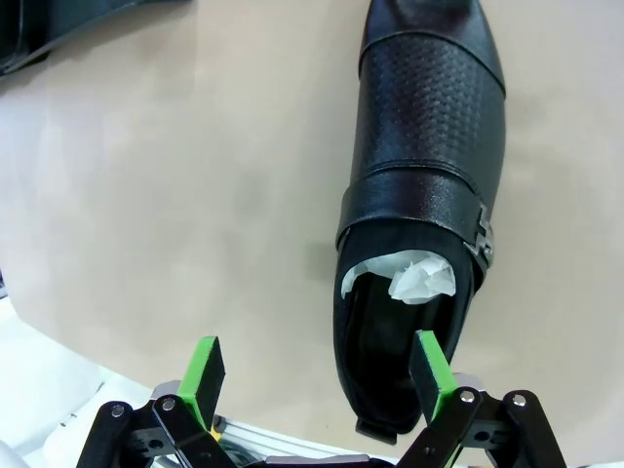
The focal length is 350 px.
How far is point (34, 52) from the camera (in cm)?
21.0
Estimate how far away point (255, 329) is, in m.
0.29
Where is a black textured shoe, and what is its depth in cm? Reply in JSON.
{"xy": [421, 194], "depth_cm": 13.9}
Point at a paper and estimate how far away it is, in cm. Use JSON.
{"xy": [421, 275], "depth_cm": 15.1}
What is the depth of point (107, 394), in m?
0.52
